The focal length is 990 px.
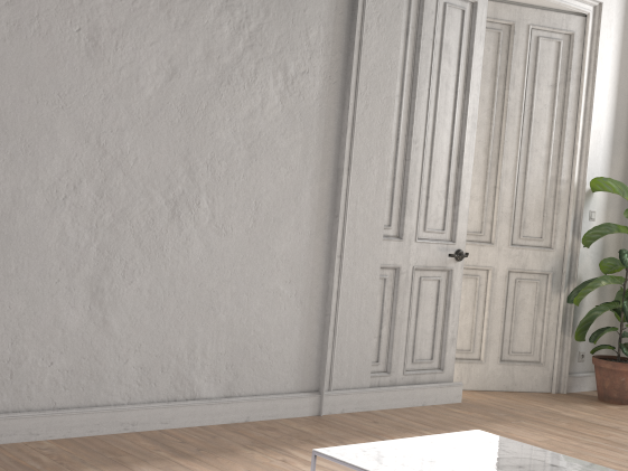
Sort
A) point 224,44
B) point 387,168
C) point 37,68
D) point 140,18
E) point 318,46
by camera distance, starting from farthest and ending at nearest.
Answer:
point 387,168 → point 318,46 → point 224,44 → point 140,18 → point 37,68

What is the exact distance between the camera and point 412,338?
639cm

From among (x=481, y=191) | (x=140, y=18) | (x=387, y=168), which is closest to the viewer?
(x=140, y=18)

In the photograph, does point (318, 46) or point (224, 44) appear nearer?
point (224, 44)

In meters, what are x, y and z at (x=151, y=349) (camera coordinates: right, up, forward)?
(-0.83, -0.59, 5.14)

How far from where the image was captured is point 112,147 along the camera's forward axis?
4914 mm

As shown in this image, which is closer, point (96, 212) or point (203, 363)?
point (96, 212)

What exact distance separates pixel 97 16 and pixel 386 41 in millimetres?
1897

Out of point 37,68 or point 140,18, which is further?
point 140,18

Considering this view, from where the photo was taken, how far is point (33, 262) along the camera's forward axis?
185 inches

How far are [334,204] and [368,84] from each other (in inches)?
29.8

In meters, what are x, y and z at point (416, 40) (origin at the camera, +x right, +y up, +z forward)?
(0.65, 1.22, 6.20)

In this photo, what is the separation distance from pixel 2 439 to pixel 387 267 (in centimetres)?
256

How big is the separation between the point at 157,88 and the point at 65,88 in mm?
490

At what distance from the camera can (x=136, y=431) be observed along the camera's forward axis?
508 centimetres

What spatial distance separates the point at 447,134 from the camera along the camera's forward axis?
21.2ft

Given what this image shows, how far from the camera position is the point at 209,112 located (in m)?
5.25

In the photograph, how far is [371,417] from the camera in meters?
5.90

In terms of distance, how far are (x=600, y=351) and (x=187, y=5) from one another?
14.4 feet

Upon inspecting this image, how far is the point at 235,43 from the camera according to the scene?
532cm

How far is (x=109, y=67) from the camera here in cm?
487

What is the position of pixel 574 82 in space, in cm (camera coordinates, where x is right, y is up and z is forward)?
(192, 113, 724)

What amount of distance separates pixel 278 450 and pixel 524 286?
2.95 meters
